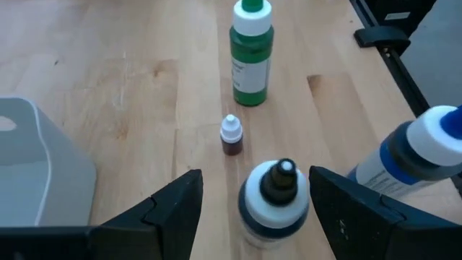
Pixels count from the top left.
The tiny brown bottle @ (231,135) — how far ahead of the fingertips along the approach axis? (in centimeters)
Answer: 7.4 cm
So is the tiny brown bottle @ (231,135) left of the fingers, or right of them?
Answer: left
